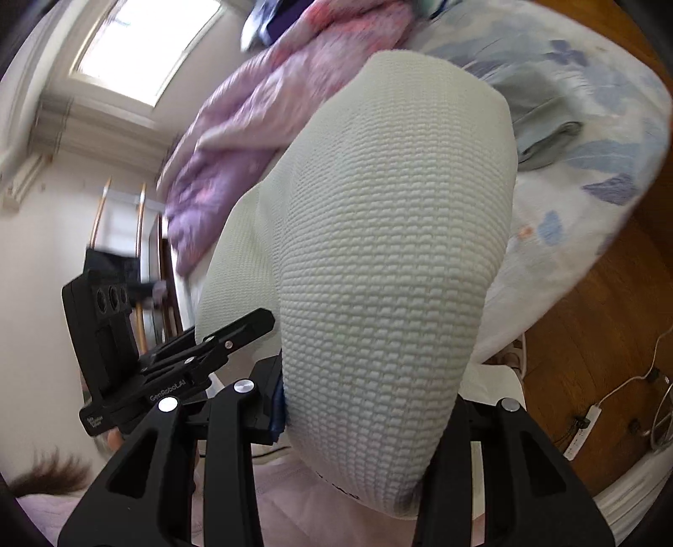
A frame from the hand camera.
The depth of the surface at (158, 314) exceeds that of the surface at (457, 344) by 166.1 cm.
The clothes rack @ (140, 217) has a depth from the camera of 207.8 cm.
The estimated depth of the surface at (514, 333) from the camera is 37.7 cm.
